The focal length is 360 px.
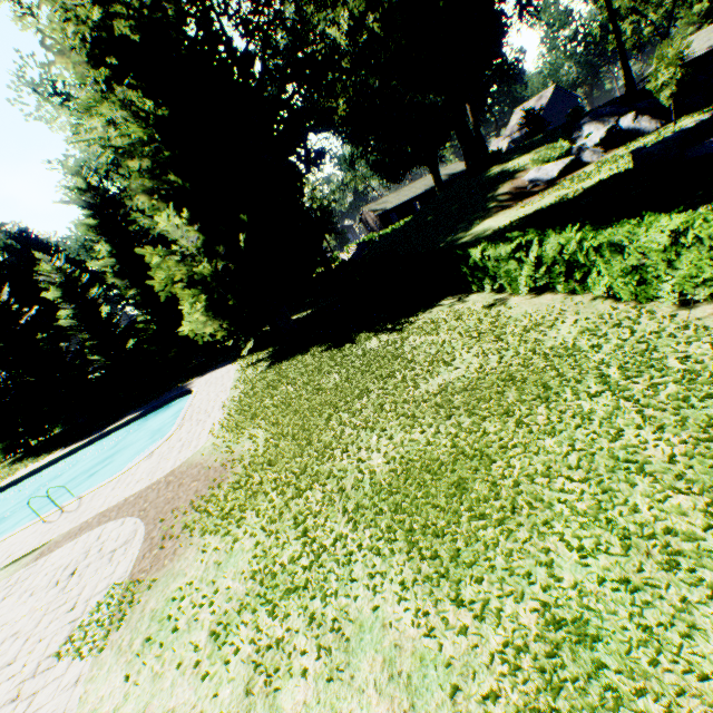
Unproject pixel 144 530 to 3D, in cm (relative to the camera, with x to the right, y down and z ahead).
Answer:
(-530, 436, 891)

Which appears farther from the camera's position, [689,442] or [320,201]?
[320,201]

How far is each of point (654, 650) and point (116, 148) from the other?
25.6m

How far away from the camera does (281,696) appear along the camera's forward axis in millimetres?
4082

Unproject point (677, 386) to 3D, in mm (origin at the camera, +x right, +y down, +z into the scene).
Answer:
(4906, 451, 5441)

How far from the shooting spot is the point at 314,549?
228 inches

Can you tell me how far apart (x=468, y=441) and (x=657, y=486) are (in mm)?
2702

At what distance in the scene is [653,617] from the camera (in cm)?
328

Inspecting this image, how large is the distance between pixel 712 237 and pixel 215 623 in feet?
33.9

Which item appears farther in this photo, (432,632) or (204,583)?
(204,583)

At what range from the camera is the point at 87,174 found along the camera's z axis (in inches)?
1185

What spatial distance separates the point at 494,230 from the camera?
69.7 ft

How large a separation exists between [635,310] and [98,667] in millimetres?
12023

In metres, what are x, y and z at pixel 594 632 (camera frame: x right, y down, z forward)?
(2.25, 2.61, 3.37)

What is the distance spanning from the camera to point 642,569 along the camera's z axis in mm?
3617

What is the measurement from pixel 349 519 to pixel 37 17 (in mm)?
19618

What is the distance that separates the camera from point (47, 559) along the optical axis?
32.4ft

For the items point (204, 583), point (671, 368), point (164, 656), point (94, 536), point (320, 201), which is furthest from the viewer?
point (320, 201)

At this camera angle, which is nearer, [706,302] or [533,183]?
[706,302]

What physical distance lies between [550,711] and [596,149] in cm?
3401

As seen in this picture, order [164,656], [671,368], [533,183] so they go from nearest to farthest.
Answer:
1. [164,656]
2. [671,368]
3. [533,183]

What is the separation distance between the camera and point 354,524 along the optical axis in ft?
19.4

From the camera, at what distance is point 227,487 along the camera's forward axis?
895 centimetres
